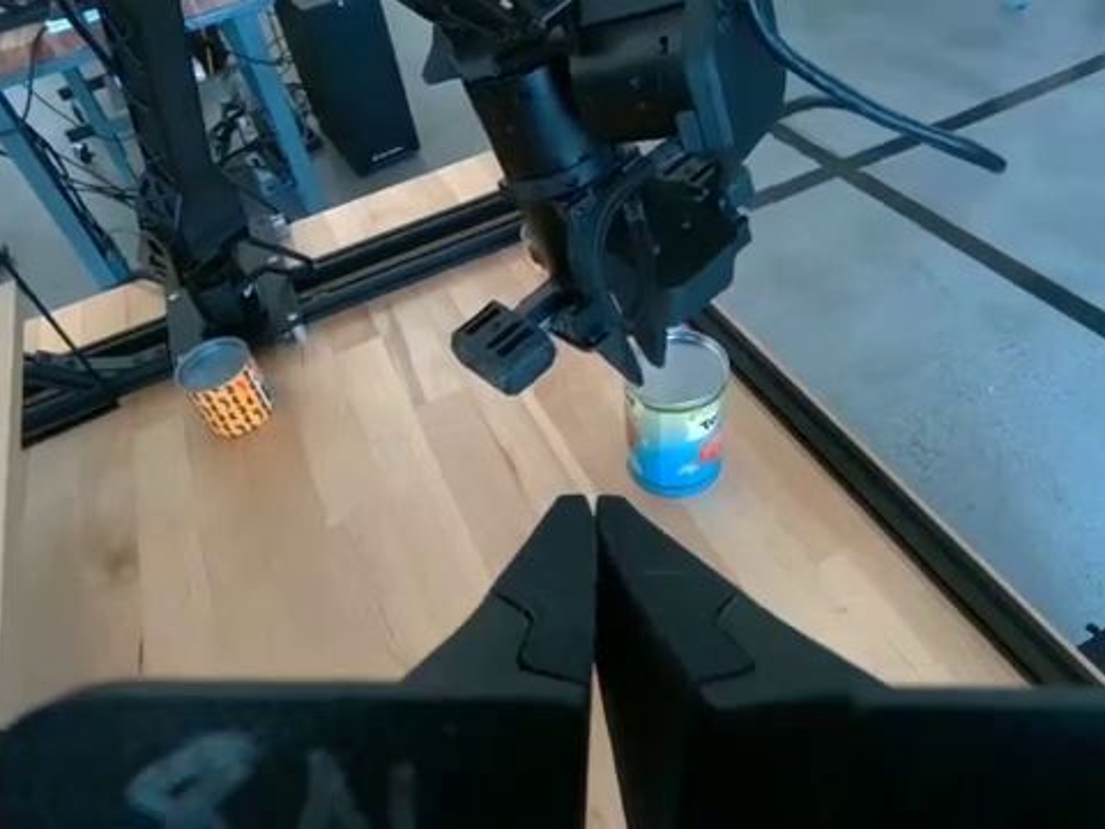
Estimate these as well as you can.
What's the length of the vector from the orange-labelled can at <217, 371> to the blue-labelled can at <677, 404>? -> Just about 38.2 cm.
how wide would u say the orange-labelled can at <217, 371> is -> Maybe 5.7 cm.
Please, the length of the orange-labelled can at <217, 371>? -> It's 8.5 cm long.
